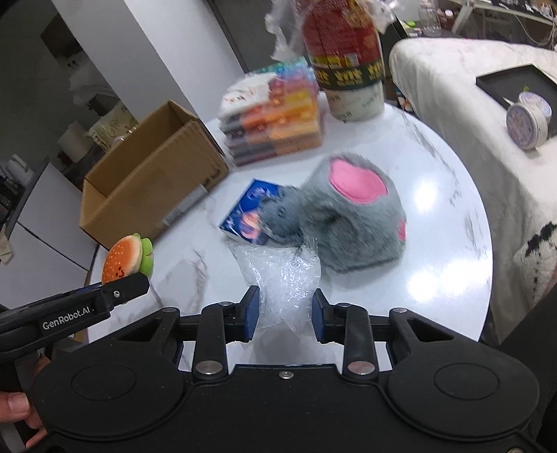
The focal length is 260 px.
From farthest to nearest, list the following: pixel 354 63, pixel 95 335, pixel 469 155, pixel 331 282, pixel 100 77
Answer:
pixel 100 77, pixel 469 155, pixel 95 335, pixel 354 63, pixel 331 282

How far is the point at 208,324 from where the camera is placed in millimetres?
80

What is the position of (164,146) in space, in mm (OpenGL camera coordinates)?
(-141, 97, -268)

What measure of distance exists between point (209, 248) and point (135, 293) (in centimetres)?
12.9

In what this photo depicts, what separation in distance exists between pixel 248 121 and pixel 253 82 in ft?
0.326

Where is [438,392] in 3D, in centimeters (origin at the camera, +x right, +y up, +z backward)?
(3.4, -3.6, -4.2)

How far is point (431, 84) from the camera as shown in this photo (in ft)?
2.497

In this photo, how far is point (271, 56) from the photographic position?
4.895ft

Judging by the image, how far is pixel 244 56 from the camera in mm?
1486

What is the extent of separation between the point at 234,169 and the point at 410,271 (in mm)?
268

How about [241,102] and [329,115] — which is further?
[329,115]

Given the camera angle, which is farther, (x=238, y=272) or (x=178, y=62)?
(x=178, y=62)

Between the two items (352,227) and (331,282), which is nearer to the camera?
(352,227)

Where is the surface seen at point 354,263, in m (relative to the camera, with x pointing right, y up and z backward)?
(0.056, -0.027, -0.206)

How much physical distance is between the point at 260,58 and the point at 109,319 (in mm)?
1791

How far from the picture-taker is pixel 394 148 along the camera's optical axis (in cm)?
28.8

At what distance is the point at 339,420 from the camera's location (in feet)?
0.132

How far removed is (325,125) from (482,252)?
0.870 feet

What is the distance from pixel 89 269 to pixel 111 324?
159.8cm

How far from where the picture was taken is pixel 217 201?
33.5 cm

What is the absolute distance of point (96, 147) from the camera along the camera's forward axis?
4.509ft

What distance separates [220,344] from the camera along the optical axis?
6.8 centimetres

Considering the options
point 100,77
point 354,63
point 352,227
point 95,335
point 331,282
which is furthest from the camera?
point 100,77
